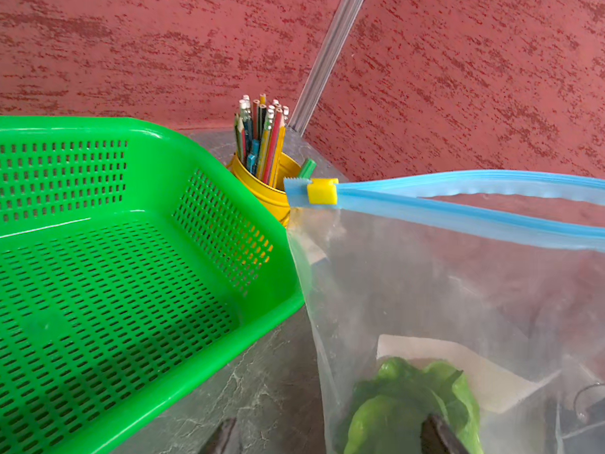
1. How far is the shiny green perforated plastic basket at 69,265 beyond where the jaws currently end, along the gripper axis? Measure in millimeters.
roughly 213 mm
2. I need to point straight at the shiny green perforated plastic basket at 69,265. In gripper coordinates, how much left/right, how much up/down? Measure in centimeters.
left 24.5 cm, then down 7.7 cm
